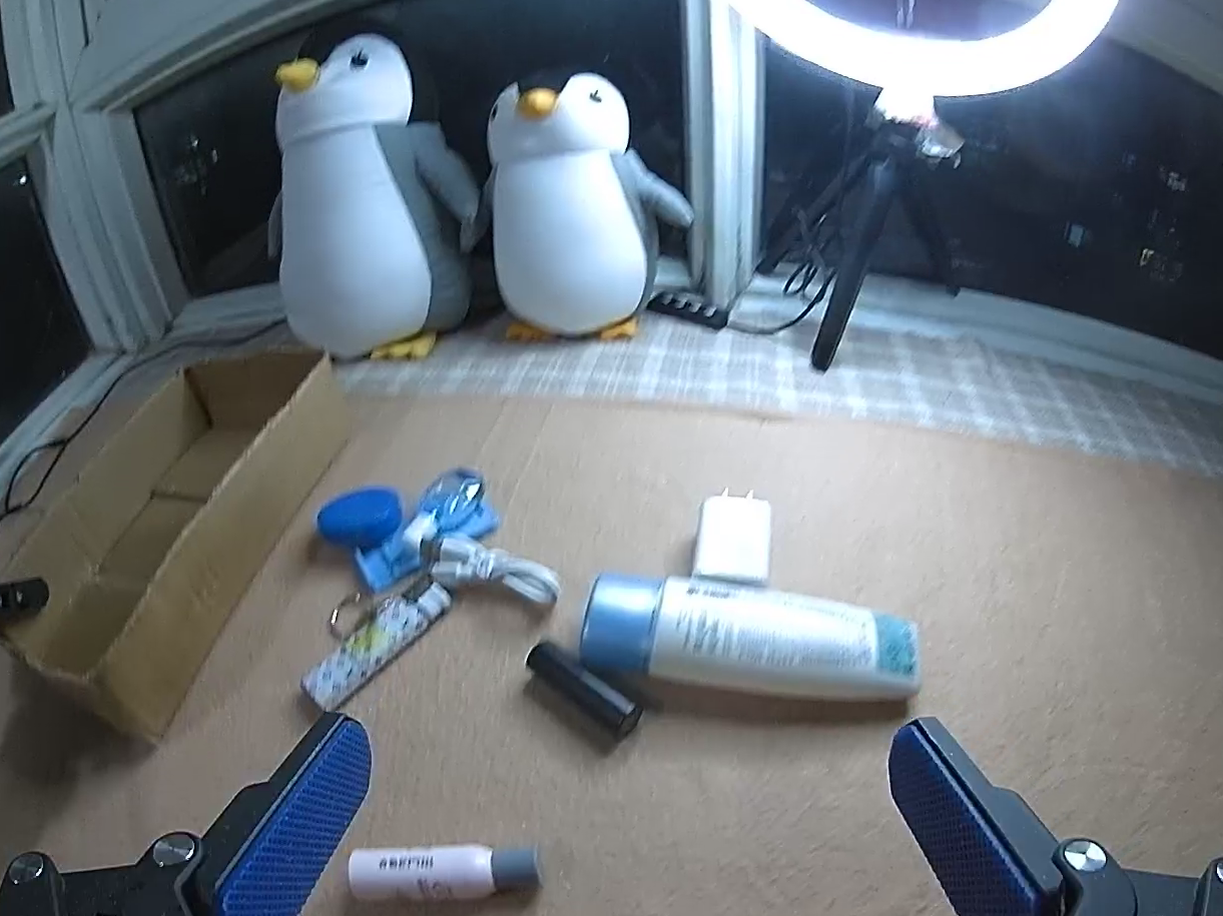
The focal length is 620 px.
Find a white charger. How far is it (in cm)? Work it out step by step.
Position in the image: (732, 538)
Edge pixels: (696, 532), (771, 541)
Span in the image = √((771 − 696)² + (541 − 532)²) = 76 px
True span ≈ 3.5 cm
Distance from the camera = focal length × true span ÷ span in the image = 620 × 3.5 ÷ 76 = 28.6 cm
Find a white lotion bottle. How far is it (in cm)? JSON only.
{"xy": [750, 638], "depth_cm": 23.6}
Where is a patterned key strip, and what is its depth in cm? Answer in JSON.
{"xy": [375, 648], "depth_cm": 26.1}
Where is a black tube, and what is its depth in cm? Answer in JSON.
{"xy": [582, 698], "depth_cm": 23.9}
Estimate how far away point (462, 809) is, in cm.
21.8
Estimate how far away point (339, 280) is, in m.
0.413
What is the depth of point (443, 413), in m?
0.404
